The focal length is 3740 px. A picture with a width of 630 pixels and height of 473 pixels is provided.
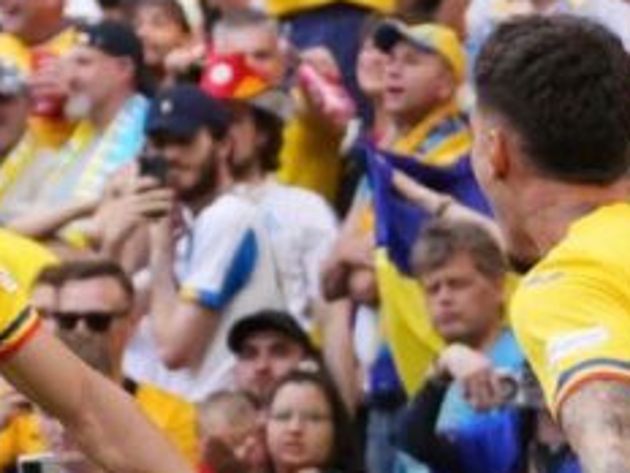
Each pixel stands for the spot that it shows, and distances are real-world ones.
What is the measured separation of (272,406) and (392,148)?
77.7 inches

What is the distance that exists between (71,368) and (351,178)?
6672 millimetres

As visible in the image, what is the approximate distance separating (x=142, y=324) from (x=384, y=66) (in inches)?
55.7

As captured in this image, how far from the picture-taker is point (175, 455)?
352 inches

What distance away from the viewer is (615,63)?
7544 millimetres

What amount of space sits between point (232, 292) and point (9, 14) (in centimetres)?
301

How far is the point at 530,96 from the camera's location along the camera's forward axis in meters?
7.52

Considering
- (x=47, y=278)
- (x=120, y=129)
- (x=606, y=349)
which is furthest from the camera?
(x=120, y=129)

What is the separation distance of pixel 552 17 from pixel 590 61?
8.2 inches

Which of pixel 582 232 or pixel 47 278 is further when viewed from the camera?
pixel 47 278

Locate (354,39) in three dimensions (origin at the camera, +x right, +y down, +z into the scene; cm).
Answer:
(17, -87, 1650)

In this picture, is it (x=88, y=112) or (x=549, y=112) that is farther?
(x=88, y=112)

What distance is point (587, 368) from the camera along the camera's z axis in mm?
7019

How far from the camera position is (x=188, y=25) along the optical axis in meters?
16.7

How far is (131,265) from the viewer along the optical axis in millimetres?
14406

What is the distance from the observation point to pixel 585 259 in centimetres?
726

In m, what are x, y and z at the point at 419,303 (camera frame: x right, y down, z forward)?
(0.38, 0.24, 13.72)

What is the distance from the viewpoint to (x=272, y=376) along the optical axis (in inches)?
534

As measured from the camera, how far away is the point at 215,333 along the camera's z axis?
14126 mm

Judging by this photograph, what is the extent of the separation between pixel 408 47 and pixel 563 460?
356 cm

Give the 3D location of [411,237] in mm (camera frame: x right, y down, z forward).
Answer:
(349, 5, 13595)

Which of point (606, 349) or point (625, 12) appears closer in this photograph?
point (606, 349)

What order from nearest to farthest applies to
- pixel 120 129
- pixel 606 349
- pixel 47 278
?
pixel 606 349 → pixel 47 278 → pixel 120 129
